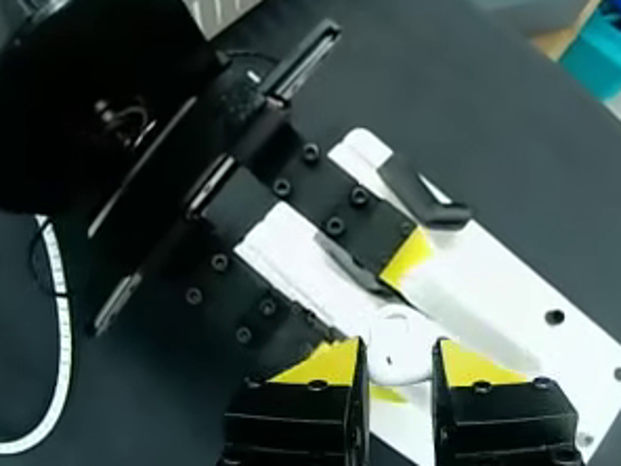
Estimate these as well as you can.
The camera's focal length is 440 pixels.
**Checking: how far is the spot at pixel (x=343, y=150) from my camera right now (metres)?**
Close to 0.314 m.

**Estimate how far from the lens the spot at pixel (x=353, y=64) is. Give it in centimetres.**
Close to 34.2 cm.

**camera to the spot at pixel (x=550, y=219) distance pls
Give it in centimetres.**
Somewhere near 30.9 cm.

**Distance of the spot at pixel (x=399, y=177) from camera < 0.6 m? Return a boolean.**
True

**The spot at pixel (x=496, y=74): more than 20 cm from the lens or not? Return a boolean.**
True

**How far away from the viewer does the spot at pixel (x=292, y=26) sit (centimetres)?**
It's 35.2 cm away.

